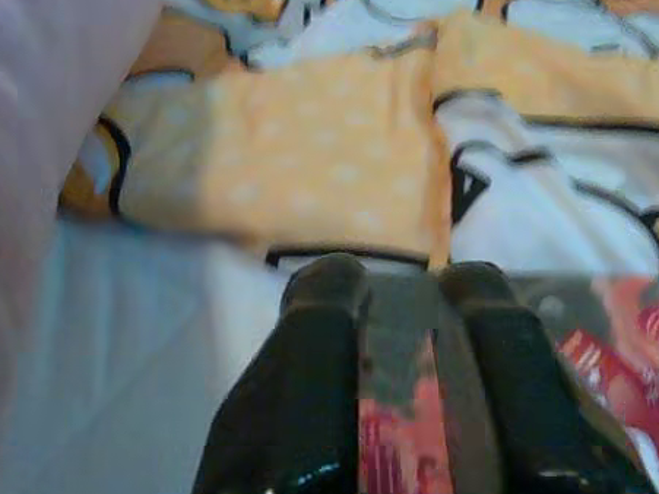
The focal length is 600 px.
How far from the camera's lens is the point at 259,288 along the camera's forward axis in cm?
21.5

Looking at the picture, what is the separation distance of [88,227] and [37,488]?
4.03 inches

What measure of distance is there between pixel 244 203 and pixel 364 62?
135 millimetres

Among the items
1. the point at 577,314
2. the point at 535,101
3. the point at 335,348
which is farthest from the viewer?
the point at 535,101

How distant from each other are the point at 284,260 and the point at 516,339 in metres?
0.159

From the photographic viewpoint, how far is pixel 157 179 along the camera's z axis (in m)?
0.246

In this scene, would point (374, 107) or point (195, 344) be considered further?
point (374, 107)

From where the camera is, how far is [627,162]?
23.7cm

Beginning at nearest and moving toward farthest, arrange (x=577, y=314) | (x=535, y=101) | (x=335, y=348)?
(x=335, y=348), (x=577, y=314), (x=535, y=101)

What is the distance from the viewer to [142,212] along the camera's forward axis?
9.21 inches

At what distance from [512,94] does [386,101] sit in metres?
0.062

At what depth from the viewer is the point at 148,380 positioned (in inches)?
7.33

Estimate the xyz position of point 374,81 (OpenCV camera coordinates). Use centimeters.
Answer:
(2.5, -8.8, 31.4)

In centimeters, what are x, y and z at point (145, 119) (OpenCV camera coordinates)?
(-8.4, -5.8, 27.0)

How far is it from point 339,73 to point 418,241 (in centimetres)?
14.1

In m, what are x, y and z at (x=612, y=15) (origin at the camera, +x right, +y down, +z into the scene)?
(0.238, -0.194, 0.479)

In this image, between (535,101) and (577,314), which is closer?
(577,314)

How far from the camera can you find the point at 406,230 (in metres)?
0.232

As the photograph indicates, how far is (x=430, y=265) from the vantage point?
0.709ft

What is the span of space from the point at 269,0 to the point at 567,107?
0.911ft

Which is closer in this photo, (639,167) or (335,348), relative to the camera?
(335,348)

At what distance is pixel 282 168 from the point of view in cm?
26.8

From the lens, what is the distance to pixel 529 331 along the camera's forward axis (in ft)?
0.235
